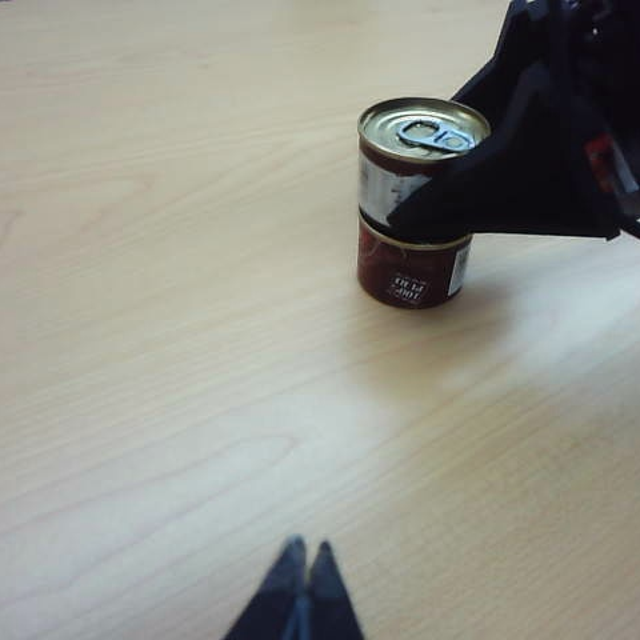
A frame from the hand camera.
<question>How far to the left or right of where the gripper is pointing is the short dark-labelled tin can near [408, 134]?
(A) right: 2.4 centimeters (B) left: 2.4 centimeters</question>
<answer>A</answer>
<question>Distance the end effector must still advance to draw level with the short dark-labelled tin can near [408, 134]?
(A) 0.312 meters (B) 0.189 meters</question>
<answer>B</answer>
